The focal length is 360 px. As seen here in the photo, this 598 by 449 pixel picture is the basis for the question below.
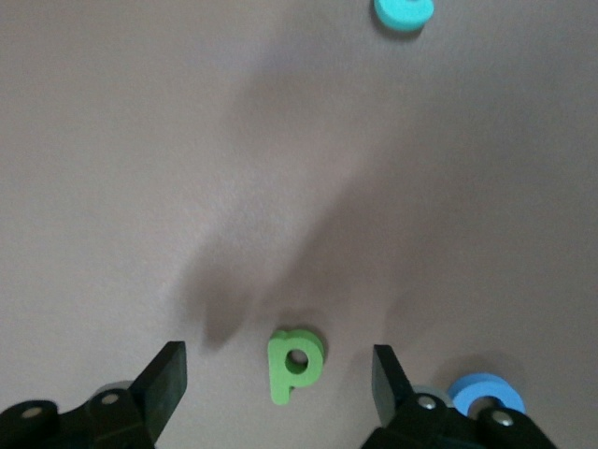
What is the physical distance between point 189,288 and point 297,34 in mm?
121

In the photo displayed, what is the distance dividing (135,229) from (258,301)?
66 mm

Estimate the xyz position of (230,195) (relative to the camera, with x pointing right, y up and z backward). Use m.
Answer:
(-0.032, 0.015, -0.161)

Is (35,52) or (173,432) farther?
(173,432)

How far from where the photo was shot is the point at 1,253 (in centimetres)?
17.2

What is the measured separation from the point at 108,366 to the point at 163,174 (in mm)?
99

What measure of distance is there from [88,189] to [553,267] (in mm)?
211

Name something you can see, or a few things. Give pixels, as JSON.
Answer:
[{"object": "teal letter", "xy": [403, 12]}]

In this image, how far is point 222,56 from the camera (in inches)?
6.00

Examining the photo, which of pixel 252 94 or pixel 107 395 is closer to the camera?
pixel 107 395

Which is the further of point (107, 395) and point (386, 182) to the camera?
point (386, 182)

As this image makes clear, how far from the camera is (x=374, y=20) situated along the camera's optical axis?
146 mm

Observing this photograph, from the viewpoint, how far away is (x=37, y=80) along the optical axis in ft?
0.521

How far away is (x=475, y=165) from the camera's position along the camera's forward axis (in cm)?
15.2

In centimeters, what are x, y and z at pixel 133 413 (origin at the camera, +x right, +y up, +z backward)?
(-5.0, -5.5, -10.7)

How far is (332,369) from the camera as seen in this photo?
17.0 centimetres

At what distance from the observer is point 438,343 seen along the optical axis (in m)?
0.165

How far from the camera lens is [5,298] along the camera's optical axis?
6.90 inches
